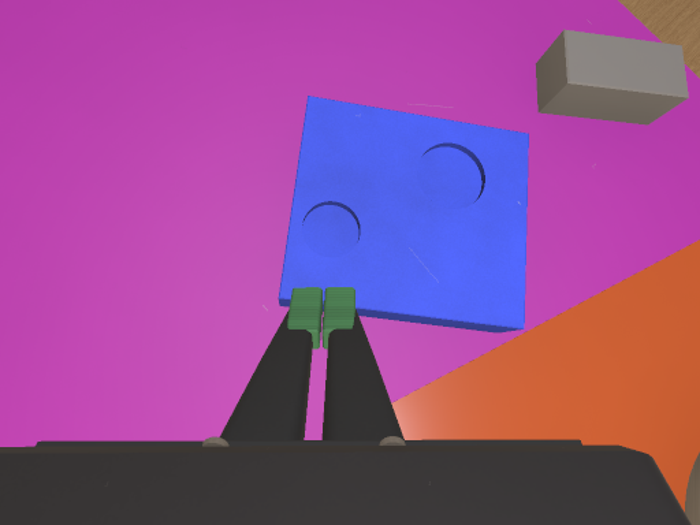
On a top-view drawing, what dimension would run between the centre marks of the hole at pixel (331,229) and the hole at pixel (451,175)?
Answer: 2 inches
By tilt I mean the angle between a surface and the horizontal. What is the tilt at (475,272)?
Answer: 0 degrees
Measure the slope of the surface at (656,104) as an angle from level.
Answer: 90 degrees
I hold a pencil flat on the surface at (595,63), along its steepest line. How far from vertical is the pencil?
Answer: 90 degrees
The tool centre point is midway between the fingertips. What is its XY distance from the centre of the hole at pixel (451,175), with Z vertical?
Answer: 3 inches
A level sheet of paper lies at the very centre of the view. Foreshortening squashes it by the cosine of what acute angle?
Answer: 14 degrees
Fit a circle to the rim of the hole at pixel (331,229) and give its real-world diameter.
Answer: 1 inch
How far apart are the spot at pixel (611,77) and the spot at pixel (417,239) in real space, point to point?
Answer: 5 inches
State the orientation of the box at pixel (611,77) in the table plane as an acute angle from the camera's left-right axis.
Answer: 2 degrees
